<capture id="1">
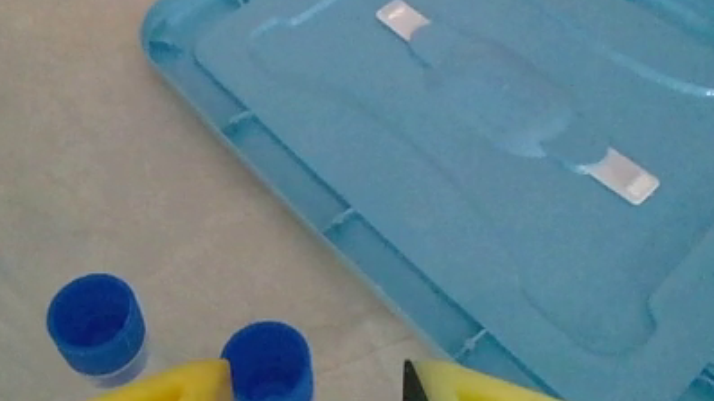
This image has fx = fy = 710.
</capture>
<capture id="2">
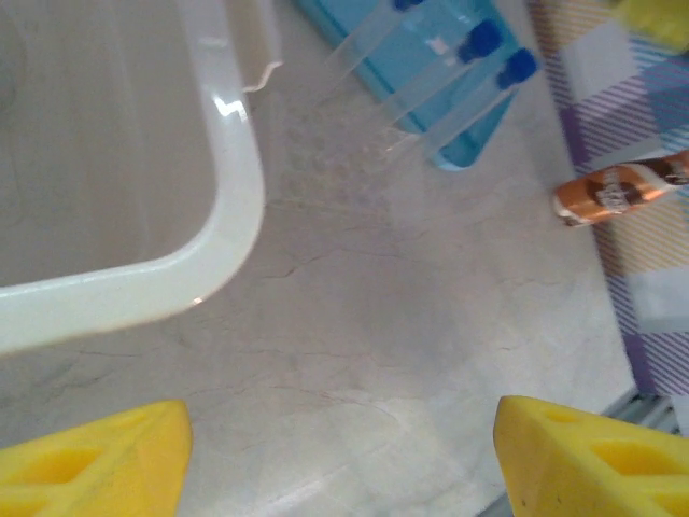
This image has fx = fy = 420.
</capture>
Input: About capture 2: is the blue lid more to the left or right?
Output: Right
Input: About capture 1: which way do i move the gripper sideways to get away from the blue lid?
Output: Left
